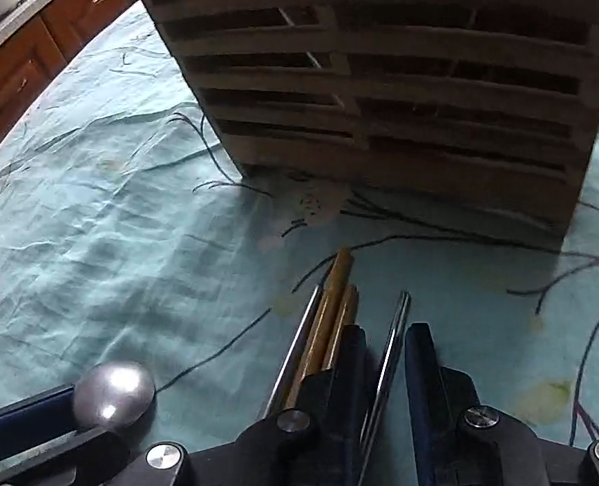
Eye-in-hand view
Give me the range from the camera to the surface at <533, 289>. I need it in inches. 4.4 inches
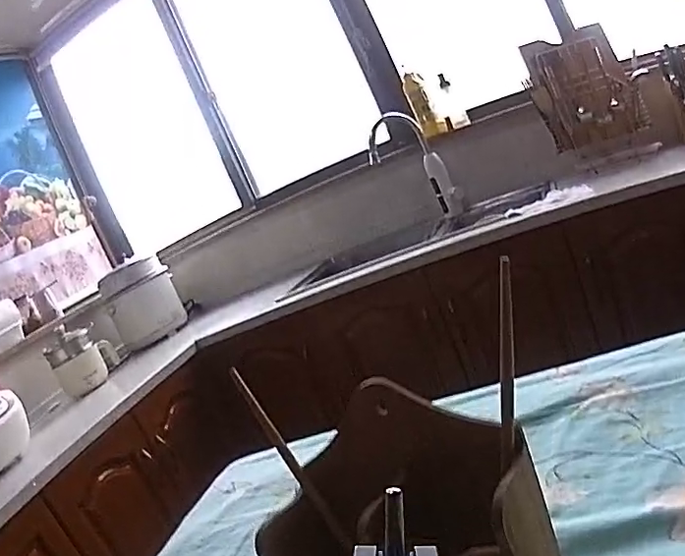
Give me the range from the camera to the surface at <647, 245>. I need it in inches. 46.9 inches
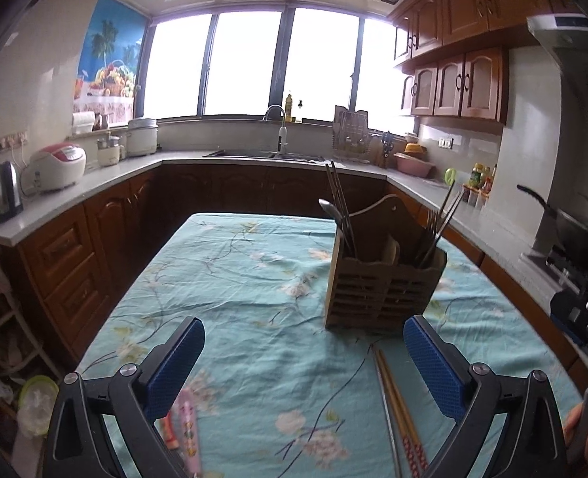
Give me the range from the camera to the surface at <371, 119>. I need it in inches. 67.8 inches
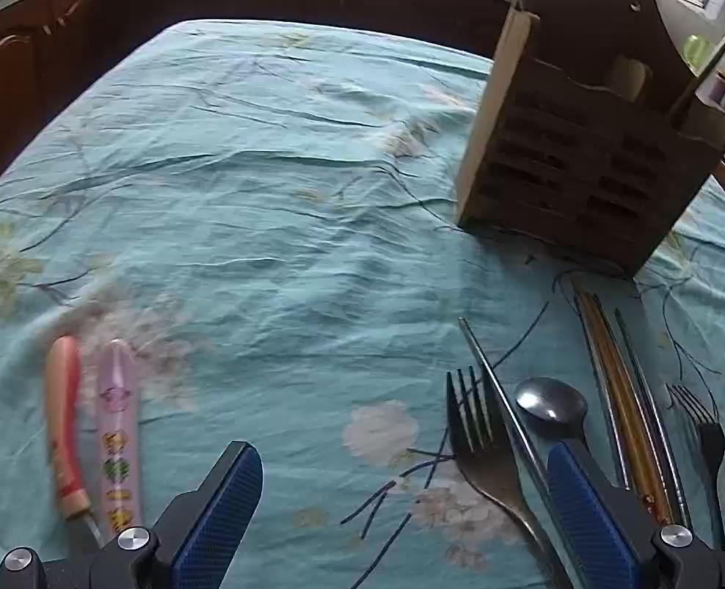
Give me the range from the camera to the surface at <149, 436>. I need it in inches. 6.5 inches
